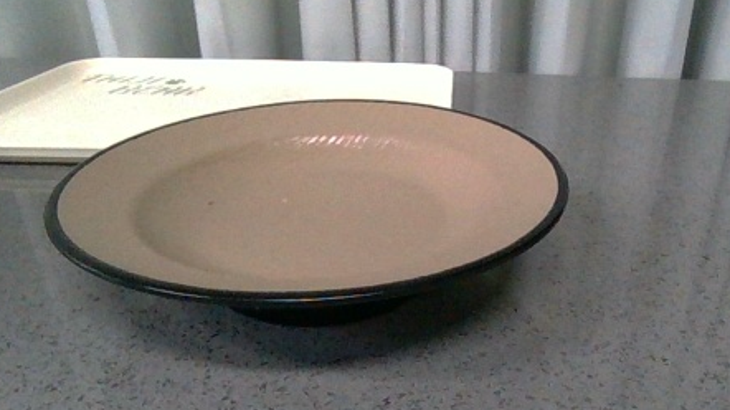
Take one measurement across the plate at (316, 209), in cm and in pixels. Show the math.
Physical size ~ 20.9 cm
Edges: (47, 211), (562, 211)
Size in the image = 562 - 47 = 515 px
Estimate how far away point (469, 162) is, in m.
0.34
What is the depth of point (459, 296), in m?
0.30
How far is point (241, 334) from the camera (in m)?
0.27
